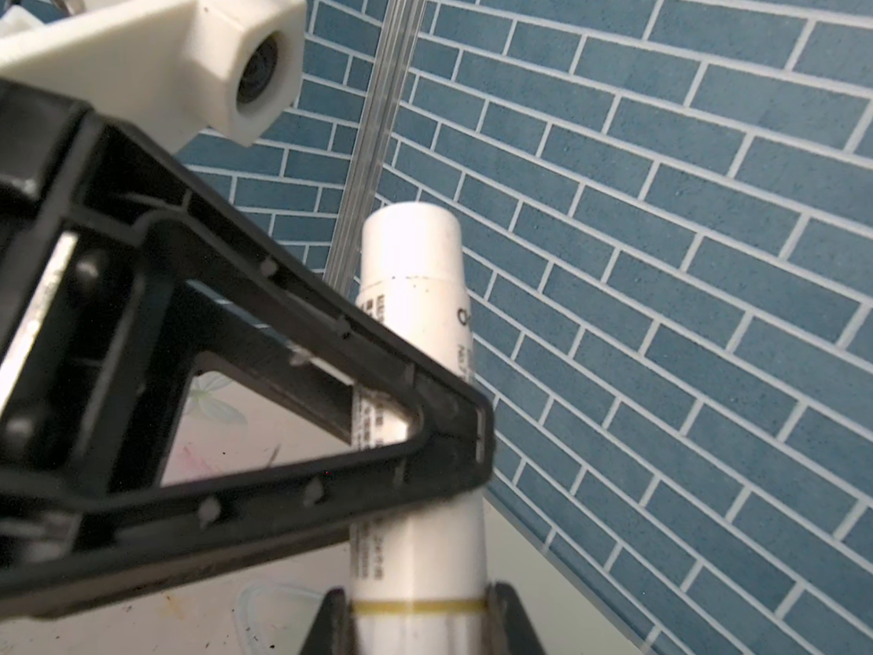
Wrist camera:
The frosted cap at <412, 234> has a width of 2.2 centimeters.
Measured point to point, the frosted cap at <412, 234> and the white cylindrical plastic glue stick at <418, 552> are 5.8 centimeters apart.
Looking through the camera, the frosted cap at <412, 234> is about 11.3 centimeters away.
